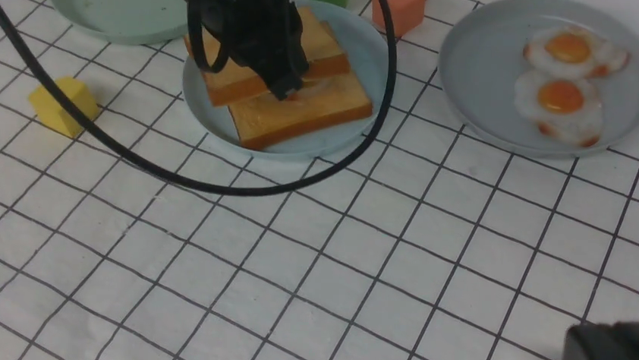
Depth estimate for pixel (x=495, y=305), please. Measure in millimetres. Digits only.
496

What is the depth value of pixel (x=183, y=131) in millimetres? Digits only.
609

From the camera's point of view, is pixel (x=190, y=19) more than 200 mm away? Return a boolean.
True

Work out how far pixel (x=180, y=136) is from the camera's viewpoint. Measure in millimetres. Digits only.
605

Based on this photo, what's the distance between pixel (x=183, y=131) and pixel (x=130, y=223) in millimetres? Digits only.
100

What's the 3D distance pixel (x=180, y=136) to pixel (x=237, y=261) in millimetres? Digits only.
139

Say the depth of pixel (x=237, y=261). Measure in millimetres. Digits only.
529

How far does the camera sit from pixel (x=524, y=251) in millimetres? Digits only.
522

